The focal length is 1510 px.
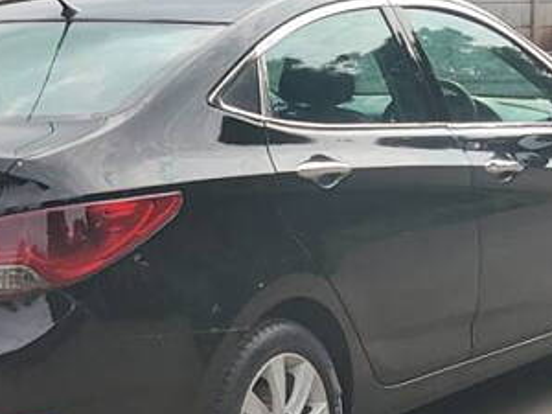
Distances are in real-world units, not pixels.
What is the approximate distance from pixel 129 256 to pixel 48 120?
1.70ft

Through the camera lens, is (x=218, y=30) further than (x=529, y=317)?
No

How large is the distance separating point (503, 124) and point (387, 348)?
3.81ft

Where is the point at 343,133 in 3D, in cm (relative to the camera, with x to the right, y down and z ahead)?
(20, -22, 455)

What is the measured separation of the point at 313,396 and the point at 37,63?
126 centimetres

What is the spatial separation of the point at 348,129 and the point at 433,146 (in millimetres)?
429

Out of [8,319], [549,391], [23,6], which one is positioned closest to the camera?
[8,319]

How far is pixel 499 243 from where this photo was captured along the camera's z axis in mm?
5121

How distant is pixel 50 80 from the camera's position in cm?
429

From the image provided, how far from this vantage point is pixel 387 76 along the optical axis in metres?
4.90

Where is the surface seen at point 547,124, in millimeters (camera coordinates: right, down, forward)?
(991, -303, 5623)

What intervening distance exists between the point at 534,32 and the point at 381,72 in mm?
14553

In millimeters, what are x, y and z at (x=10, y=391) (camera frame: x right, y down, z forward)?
(-622, 431, 3508)

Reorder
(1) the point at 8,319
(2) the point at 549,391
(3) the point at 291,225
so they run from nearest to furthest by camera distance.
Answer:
1. (1) the point at 8,319
2. (3) the point at 291,225
3. (2) the point at 549,391

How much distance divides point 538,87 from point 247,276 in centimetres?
214

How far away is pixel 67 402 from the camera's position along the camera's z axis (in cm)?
357

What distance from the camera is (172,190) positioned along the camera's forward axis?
3842mm

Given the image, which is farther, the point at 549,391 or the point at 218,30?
the point at 549,391

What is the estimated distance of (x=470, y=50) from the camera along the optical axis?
5.43 metres

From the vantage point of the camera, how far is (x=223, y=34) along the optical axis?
4401mm

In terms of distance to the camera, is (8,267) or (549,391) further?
(549,391)

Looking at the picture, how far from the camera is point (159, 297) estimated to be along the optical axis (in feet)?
12.3

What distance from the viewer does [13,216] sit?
357cm
